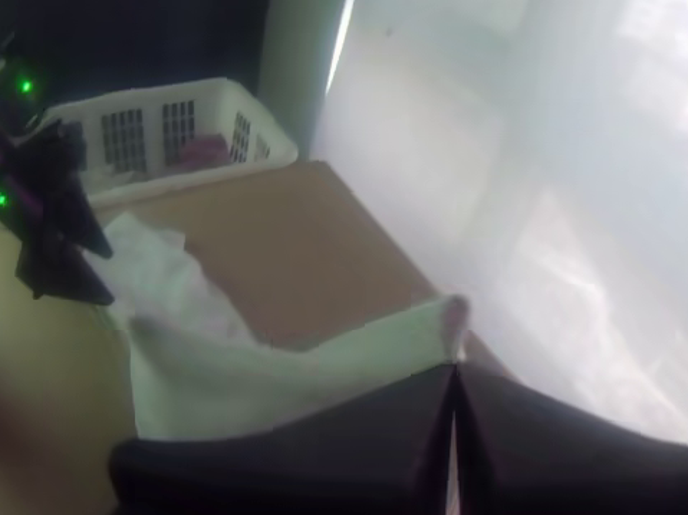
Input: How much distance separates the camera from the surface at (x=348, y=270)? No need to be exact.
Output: About 68 cm.
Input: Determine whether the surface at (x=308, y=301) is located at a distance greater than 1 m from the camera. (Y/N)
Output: N.
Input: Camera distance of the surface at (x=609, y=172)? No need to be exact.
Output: About 61 cm.
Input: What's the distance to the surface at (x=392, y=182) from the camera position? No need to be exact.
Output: About 108 cm.
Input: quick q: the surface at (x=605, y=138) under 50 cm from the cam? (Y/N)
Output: N.
